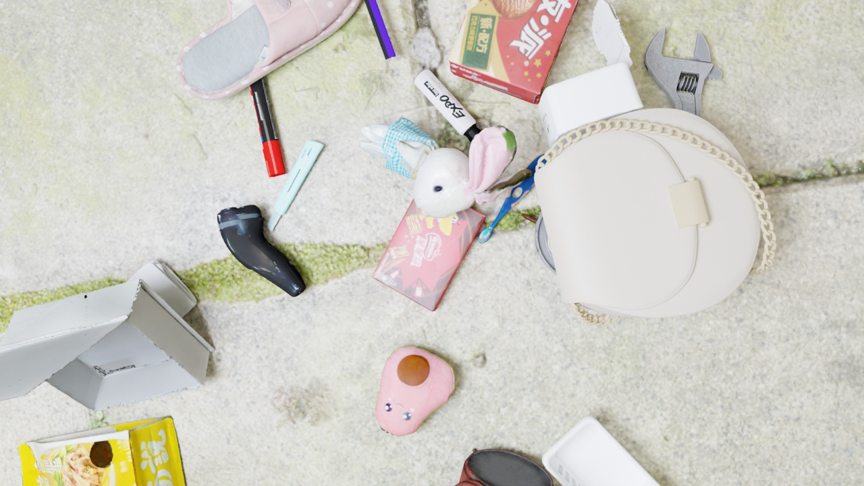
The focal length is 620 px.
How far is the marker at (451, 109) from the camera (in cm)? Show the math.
Edges: (418, 73), (475, 136)
Actual size across the line of sight ~ 10.2 cm
Size in pixels = sqrt((475 - 418)**2 + (136 - 73)**2) = 85 px
Depth = focal length * actual size / size in pixels = 620 * 10.2 / 85 = 74.4 cm
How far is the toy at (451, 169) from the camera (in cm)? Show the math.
Edges: (361, 145), (513, 158)
Actual size across the line of sight ~ 17.2 cm
Size in pixels = sqrt((513 - 361)**2 + (158 - 145)**2) = 153 px
Depth = focal length * actual size / size in pixels = 620 * 17.2 / 153 = 69.7 cm
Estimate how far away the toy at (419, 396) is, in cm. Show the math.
Edges: (409, 346), (409, 434)
Actual size across the line of sight ~ 10.6 cm
Size in pixels = 434 - 346 = 88 px
Depth = focal length * actual size / size in pixels = 620 * 10.6 / 88 = 74.7 cm
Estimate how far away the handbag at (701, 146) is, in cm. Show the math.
Edges: (573, 304), (776, 237)
Actual size across the line of sight ~ 22.5 cm
Size in pixels = sqrt((776 - 573)**2 + (304 - 237)**2) = 214 px
Depth = focal length * actual size / size in pixels = 620 * 22.5 / 214 = 65.2 cm
